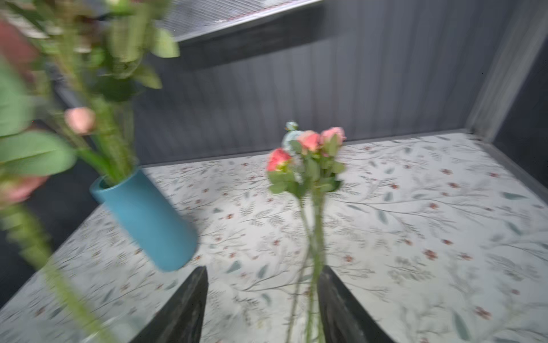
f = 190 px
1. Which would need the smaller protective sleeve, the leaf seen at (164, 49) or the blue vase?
The leaf.
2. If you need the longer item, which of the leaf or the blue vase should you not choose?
The leaf.
